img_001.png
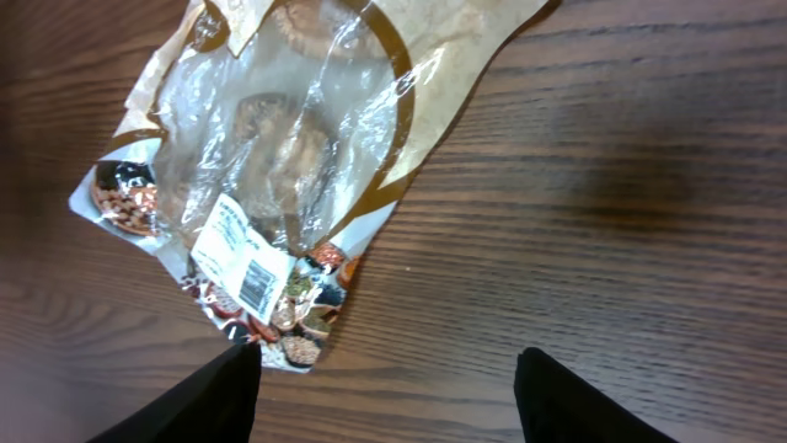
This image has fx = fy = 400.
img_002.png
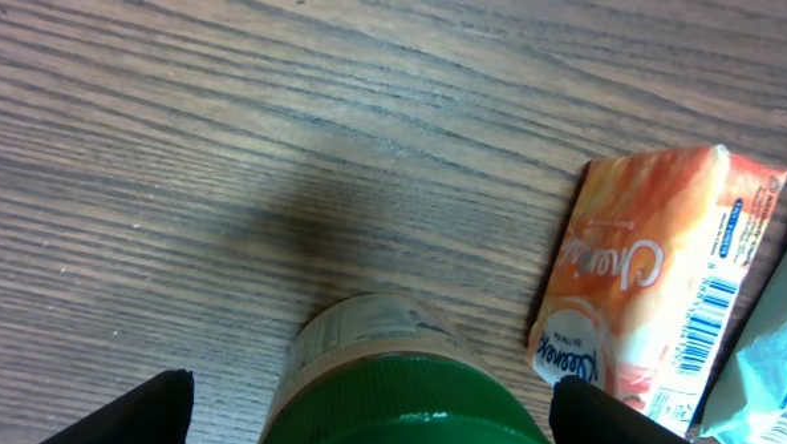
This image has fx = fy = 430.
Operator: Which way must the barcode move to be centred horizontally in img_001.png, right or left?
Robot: right
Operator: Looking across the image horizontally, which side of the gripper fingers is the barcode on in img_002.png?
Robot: right
